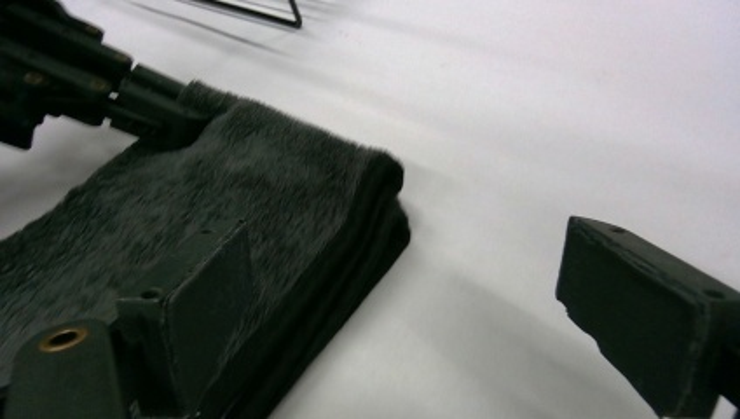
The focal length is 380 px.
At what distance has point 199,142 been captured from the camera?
0.187 m

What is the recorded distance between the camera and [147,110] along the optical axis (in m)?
0.179

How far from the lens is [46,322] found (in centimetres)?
13.6

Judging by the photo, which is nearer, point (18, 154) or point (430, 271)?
point (430, 271)

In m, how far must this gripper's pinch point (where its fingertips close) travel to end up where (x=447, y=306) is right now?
0.044

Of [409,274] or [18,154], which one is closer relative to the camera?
[409,274]

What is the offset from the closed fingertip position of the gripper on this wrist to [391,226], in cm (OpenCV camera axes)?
(0.0, 0.0, 3.3)

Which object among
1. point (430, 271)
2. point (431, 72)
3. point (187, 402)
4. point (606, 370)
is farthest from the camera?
point (431, 72)

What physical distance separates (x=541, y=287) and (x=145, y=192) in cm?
17.0

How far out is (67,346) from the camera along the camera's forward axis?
0.185 ft

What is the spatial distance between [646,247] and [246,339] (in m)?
0.112

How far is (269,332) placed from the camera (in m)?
0.126

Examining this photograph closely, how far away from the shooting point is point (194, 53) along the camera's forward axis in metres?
0.273

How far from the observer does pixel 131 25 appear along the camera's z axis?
1.044 feet

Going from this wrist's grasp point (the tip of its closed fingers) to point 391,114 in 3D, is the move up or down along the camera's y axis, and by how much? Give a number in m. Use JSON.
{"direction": "up", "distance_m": 0.056}

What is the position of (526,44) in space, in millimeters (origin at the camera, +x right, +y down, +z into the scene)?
(87, -92, 210)

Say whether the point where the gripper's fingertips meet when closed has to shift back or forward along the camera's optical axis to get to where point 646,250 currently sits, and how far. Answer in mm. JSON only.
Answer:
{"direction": "back", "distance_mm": 38}

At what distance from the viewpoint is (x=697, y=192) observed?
144 mm

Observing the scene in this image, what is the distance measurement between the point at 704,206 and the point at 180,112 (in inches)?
8.92

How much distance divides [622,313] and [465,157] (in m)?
0.108

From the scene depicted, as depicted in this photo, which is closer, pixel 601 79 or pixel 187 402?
pixel 187 402

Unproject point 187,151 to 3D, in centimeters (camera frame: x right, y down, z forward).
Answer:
(-8.8, -2.8, 18.3)

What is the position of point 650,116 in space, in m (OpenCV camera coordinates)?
(0.125, -0.042, 0.168)

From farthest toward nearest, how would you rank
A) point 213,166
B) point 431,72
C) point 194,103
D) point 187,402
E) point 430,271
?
point 431,72 → point 194,103 → point 213,166 → point 430,271 → point 187,402

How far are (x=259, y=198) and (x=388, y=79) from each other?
0.106 metres

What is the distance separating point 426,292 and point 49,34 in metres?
0.207

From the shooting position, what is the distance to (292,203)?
6.03 inches
